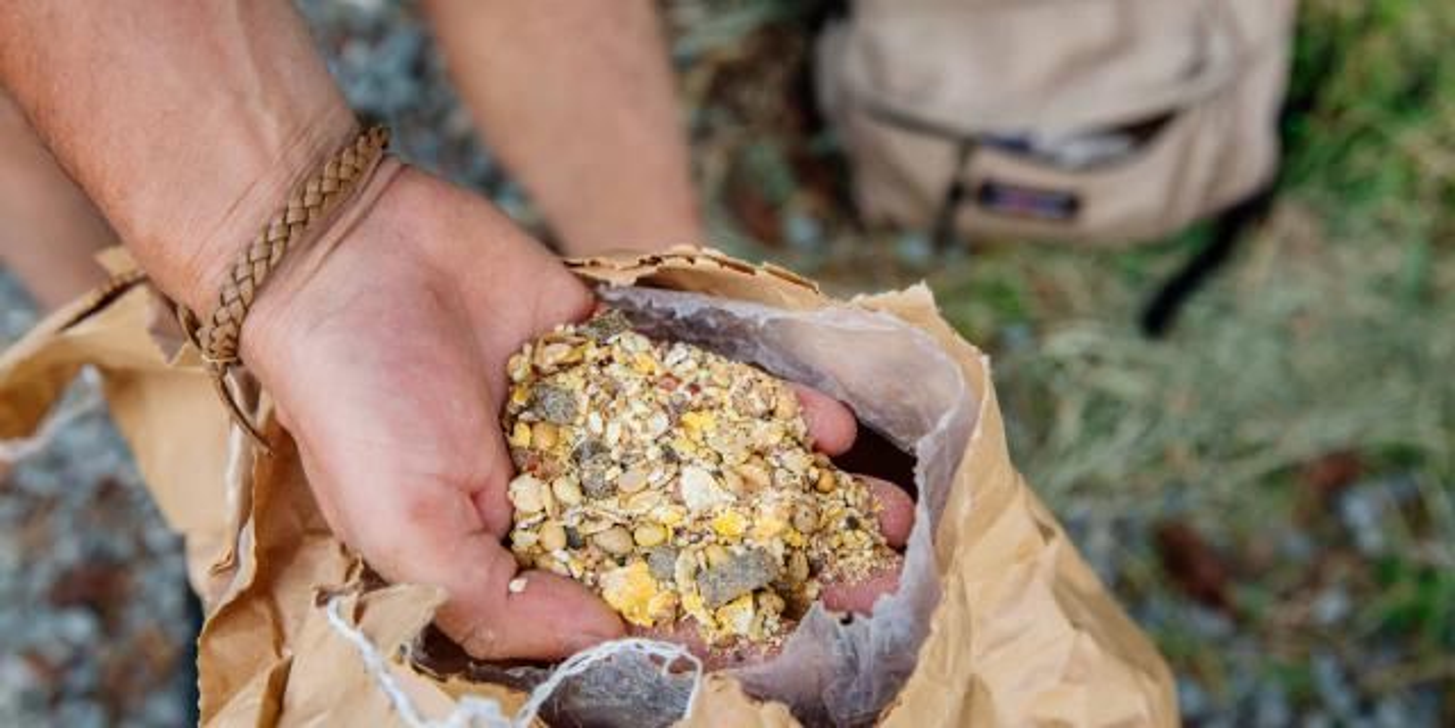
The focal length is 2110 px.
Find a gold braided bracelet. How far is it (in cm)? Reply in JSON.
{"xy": [269, 260], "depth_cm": 48.1}
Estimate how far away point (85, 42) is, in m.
0.477
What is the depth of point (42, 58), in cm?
47.9
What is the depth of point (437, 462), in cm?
46.3
